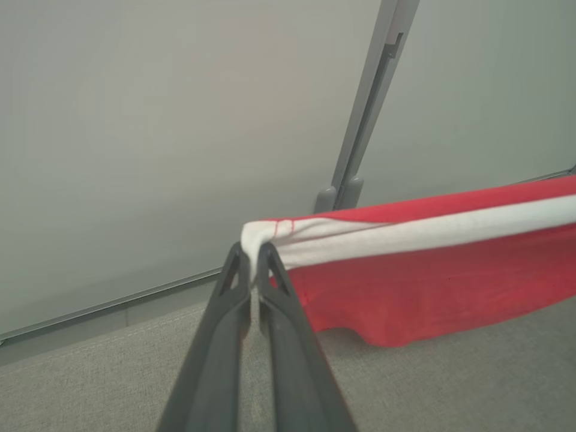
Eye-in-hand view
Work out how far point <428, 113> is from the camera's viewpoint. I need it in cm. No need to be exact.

57 cm

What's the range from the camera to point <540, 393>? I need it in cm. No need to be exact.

26 cm

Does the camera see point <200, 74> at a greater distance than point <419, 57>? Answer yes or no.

no

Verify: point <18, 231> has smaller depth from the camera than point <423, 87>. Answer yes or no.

yes

